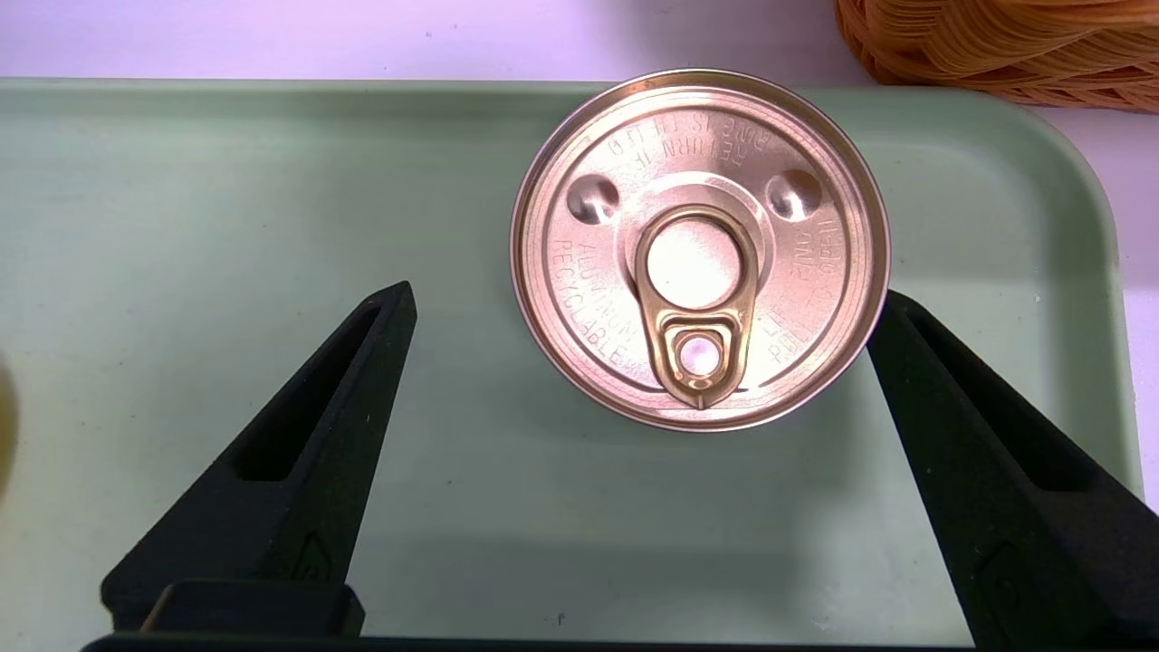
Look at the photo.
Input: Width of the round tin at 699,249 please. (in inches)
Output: My estimate is 2.7 in.
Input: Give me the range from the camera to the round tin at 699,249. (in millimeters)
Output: 105 mm, roughly.
